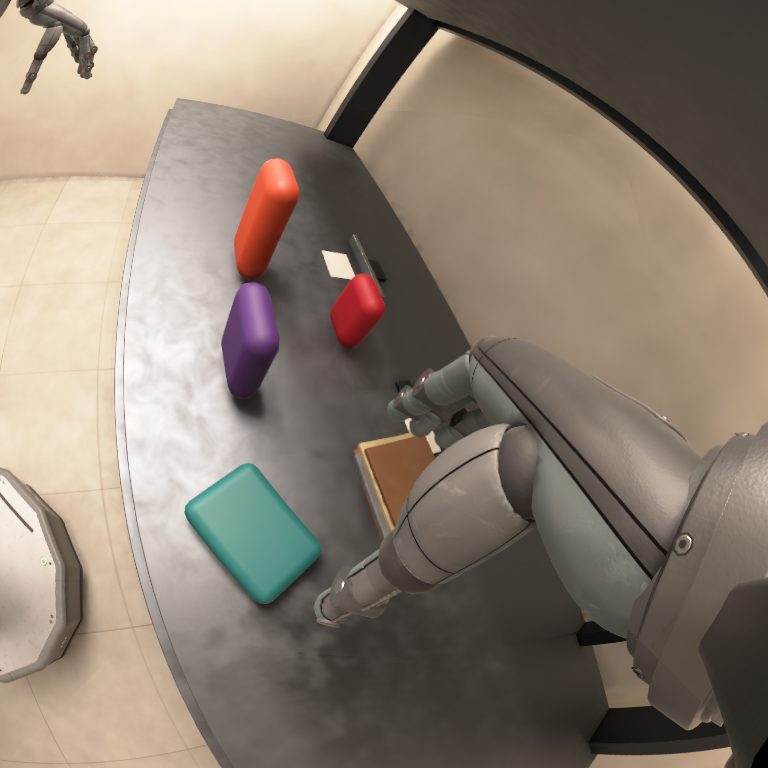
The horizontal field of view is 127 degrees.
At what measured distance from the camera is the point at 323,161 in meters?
1.067

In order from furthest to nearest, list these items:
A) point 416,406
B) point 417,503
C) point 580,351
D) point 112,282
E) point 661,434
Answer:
point 112,282 > point 580,351 > point 416,406 > point 417,503 > point 661,434

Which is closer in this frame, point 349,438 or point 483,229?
point 349,438

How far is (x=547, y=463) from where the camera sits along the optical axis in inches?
2.83

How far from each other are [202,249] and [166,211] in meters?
0.149

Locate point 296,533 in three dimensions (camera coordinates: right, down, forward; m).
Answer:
(-0.111, 0.189, 0.402)

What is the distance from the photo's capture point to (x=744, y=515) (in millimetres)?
28

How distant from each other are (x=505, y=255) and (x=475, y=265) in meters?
0.108

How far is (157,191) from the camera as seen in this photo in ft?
1.927

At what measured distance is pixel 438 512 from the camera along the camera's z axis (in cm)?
9.0

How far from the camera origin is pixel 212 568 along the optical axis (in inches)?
13.78

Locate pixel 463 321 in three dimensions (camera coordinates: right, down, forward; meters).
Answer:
(0.242, -0.190, 1.028)

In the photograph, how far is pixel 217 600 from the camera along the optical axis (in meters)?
0.332

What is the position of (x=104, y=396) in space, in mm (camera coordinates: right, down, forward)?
(-1000, 45, 963)

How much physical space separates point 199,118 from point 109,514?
1.349 metres

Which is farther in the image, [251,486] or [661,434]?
[251,486]

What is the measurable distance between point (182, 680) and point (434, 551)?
0.471m

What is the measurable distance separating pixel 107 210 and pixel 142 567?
190.7 centimetres

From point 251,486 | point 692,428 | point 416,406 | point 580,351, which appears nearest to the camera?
point 416,406

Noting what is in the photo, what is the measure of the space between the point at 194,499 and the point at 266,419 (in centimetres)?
17.1

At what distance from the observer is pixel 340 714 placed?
0.314m

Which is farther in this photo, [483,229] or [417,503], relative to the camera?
[483,229]

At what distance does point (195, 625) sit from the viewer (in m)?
0.299
